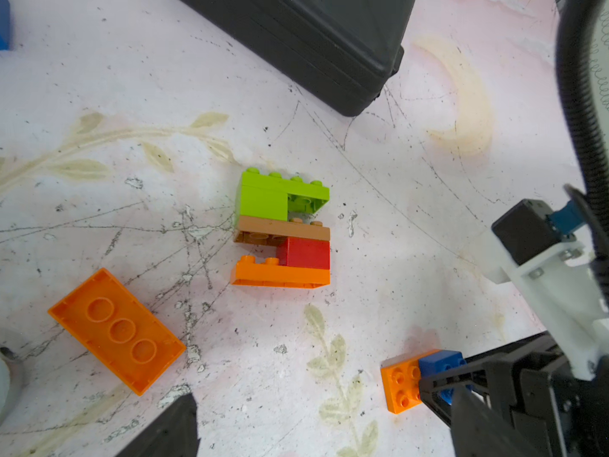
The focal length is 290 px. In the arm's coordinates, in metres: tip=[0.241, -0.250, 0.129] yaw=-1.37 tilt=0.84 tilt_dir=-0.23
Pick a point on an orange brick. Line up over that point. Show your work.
Orange brick: pixel (100, 313)
Where the gripper would land: (255, 373)
Error right in the picture ≈ -0.090 m
Error up in the picture ≈ 0.035 m
Picture right, in the arm's axes = (cos(yaw), sin(yaw)) = (cos(-1.37), sin(-1.37)) = (0.199, -0.980)
Picture up, in the arm's axes = (-sin(yaw), cos(yaw)) = (0.980, 0.199)
Move = error right × picture right + error up × picture up = -0.090 × (0.199, -0.980) + 0.035 × (0.980, 0.199) = (0.016, 0.095) m
Goal = tip + move = (0.241, -0.250) + (0.016, 0.095) = (0.257, -0.155) m
Distance to move = √(0.016² + 0.095²) = 0.096 m
Lined up to begin with (within 0.02 m)? 0.096 ≥ 0.02, so no
